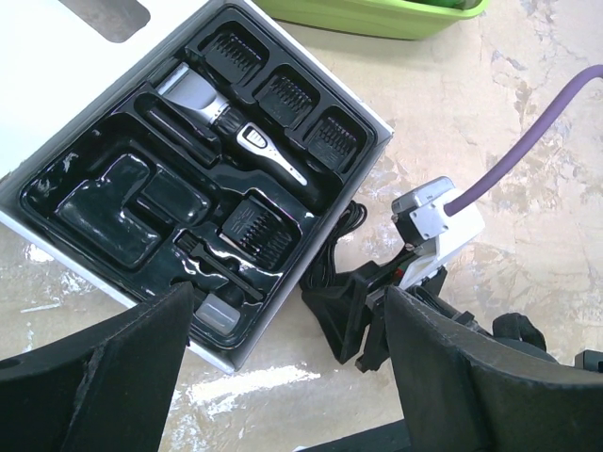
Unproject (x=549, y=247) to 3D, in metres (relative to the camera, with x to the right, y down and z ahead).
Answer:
(0.341, 0.025, 0.512)

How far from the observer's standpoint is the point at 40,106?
25.8 cm

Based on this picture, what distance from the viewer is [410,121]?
1.506ft

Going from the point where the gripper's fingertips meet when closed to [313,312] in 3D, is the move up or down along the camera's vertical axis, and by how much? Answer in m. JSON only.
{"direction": "down", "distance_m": 0.054}

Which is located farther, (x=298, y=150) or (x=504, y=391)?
(x=298, y=150)

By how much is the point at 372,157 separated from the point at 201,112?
0.165 metres

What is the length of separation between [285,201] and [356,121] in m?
0.113

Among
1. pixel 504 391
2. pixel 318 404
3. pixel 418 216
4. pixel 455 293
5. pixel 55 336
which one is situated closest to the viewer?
pixel 504 391

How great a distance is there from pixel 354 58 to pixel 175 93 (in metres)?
0.232

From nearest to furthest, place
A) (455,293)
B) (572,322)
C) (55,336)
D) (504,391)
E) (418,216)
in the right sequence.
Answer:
(504,391), (418,216), (55,336), (455,293), (572,322)

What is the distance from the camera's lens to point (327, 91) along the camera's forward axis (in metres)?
0.355

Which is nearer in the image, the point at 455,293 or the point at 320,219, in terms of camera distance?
the point at 320,219

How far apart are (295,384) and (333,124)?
254 mm

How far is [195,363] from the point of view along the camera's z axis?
323 millimetres

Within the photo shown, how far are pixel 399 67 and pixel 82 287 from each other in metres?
0.432

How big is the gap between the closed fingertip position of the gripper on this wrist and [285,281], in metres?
0.163

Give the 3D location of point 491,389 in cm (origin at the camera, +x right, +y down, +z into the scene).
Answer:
(3.2, 2.8, 6.4)

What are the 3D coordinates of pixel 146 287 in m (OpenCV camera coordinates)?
(-0.120, 0.043, 0.272)

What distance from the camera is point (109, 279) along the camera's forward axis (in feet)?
0.865

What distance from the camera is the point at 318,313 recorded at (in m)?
0.338

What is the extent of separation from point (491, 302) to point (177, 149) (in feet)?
1.323

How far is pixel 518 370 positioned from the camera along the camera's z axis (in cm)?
6.7

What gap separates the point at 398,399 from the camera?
1.276 ft

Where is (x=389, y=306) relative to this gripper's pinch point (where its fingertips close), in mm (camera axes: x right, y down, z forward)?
(39, 5, -9)

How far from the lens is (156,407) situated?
0.111m

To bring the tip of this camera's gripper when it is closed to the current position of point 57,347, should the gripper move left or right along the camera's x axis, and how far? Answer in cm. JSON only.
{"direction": "left", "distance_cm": 4.9}

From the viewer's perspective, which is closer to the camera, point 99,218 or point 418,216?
point 418,216
